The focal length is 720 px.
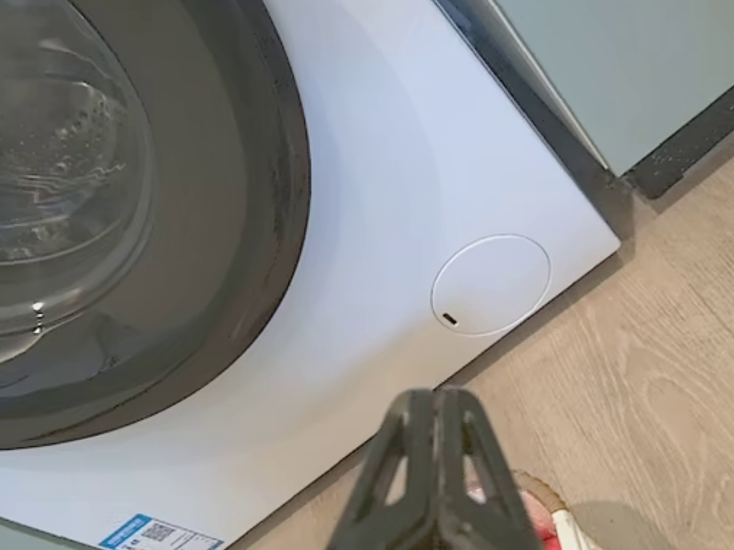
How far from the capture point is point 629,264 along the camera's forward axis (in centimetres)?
65.1

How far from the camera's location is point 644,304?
2.018 ft

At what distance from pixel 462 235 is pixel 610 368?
0.176 meters

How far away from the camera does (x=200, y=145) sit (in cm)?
47.1

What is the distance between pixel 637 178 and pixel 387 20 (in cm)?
27.6

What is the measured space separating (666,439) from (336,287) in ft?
0.946

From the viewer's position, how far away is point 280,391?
655mm

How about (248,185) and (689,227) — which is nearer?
(248,185)

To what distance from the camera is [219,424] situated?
2.190 feet

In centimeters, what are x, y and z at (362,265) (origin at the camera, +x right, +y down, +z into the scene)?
(-0.4, -0.8, 58.2)

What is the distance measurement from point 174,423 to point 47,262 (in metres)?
0.186

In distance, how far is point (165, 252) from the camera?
0.527 m

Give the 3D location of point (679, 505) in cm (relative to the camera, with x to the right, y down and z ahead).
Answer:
(22.8, 17.0, 50.2)

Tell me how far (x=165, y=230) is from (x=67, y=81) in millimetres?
114

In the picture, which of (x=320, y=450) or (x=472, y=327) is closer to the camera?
(x=472, y=327)

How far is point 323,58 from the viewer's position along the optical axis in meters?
0.475

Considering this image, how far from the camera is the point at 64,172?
514 mm

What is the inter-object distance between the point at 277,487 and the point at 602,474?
1.122 ft

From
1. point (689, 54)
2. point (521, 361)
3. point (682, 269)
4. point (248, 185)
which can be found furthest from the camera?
point (521, 361)

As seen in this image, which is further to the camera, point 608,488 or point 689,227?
point 689,227

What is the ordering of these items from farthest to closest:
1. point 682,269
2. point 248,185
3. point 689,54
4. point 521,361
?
1. point 521,361
2. point 682,269
3. point 689,54
4. point 248,185

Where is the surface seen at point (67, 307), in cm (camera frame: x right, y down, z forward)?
(-22.8, 2.5, 56.3)

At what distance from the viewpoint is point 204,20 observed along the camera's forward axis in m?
0.415
